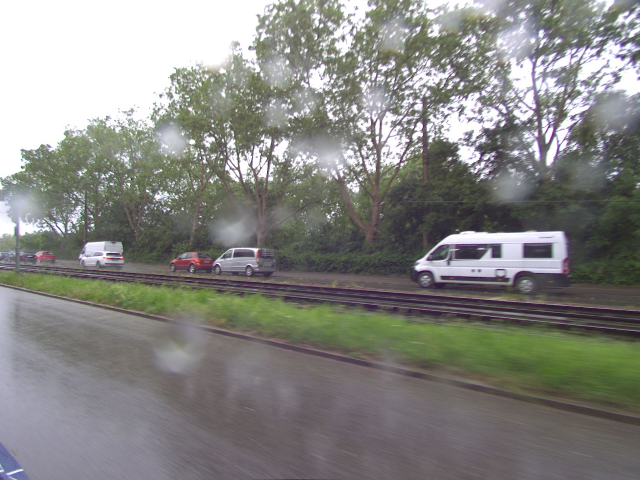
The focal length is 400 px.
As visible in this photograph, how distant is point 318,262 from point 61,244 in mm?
52699

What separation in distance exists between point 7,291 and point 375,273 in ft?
65.7

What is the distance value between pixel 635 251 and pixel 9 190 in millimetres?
73556

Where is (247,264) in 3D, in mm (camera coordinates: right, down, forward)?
(-4778, 1529, 25842)

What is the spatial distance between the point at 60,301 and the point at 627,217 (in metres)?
24.6

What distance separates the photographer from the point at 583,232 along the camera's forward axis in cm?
2313

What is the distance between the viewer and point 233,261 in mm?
26675

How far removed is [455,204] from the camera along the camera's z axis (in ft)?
82.2

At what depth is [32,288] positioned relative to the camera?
43.8 ft

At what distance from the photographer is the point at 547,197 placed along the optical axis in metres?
21.8

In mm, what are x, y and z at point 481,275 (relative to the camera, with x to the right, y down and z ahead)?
(6747, 1429, 17146)

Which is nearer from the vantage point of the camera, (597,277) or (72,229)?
(597,277)

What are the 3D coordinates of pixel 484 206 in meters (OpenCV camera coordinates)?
(8.59, -1.70, 21.45)

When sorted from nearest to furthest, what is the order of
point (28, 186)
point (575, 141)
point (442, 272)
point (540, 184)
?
1. point (442, 272)
2. point (540, 184)
3. point (575, 141)
4. point (28, 186)

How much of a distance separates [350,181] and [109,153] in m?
26.1

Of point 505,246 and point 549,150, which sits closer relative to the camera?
point 505,246

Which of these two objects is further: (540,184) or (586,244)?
(540,184)

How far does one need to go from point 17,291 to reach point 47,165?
47.0m

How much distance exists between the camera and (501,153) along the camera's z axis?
74.3 ft

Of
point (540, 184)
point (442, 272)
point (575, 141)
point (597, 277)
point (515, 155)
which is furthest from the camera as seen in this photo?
point (575, 141)

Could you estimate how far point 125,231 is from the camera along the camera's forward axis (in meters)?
46.7

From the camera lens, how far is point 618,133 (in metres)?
29.7

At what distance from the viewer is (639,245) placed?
20.1 m
